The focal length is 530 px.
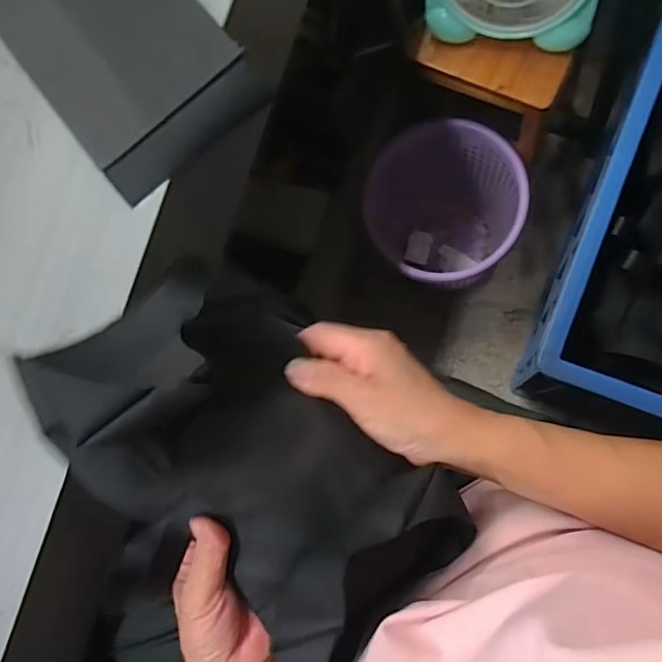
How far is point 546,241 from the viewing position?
3.673 feet

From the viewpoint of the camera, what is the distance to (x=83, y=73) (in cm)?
49.8

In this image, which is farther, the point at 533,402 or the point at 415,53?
the point at 533,402

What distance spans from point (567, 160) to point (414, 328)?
0.494 m

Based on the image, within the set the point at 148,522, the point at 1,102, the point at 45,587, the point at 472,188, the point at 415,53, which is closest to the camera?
the point at 148,522

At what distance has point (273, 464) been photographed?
0.324m

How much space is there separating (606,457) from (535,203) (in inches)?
36.33

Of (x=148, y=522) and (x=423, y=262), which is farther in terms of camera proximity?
(x=423, y=262)

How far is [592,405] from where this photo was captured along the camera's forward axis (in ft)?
3.174

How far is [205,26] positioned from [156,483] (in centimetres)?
38.8

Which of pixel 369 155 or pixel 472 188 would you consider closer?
pixel 369 155

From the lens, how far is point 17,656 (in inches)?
17.69

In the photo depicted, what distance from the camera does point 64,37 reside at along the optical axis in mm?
503

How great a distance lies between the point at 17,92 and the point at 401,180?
0.695 meters

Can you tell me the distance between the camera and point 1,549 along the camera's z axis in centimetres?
45.2

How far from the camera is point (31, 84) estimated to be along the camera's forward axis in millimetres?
522

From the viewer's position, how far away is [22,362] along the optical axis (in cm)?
31.8

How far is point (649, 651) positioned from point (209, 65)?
1.663ft

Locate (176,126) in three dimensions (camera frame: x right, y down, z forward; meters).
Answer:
(-0.122, -0.167, 0.473)

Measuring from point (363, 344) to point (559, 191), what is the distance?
0.958 meters

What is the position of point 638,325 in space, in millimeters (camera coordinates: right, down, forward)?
(385, -7, 620)

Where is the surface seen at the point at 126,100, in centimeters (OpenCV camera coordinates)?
(-16.8, -19.3, 49.2)

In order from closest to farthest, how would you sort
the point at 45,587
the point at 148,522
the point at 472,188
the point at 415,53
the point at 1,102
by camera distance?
1. the point at 148,522
2. the point at 45,587
3. the point at 1,102
4. the point at 415,53
5. the point at 472,188
